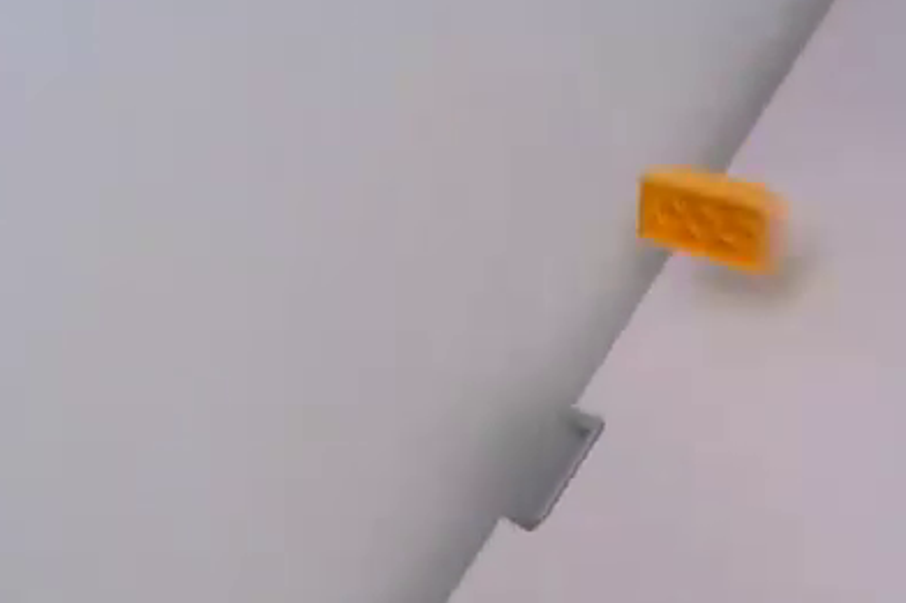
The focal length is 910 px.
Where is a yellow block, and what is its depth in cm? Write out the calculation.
Position in the image: (722, 218)
Endpoints: (698, 253), (721, 174)
Size in pixels = sqrt((721 - 698)^2 + (253 - 174)^2) = 82 px
Actual size: about 3.9 cm
Depth = focal length * actual size / size in pixels = 910 * 3.9 / 82 = 43.3 cm
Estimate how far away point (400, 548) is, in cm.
47.1
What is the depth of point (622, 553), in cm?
38.8
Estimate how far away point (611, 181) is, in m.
0.49
